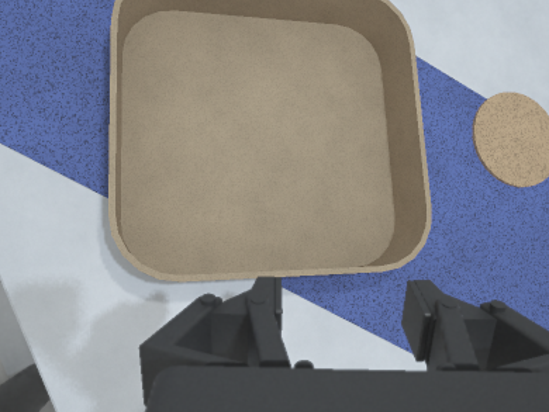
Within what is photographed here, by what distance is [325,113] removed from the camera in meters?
0.439

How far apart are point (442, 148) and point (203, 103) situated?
23.5 cm

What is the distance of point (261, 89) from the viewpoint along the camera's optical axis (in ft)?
1.401

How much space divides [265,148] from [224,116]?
0.045 meters

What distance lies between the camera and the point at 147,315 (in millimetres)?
382

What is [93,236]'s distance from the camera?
1.250 ft

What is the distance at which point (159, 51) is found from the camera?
0.410 metres

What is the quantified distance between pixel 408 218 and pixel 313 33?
19.5 centimetres

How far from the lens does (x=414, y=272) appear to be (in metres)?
0.439

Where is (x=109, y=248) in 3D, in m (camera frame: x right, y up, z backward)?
(-0.131, -0.033, -0.383)

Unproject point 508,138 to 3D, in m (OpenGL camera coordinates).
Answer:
(0.238, 0.069, -0.481)

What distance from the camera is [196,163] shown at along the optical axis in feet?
1.323

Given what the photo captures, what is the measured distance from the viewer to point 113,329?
0.375m
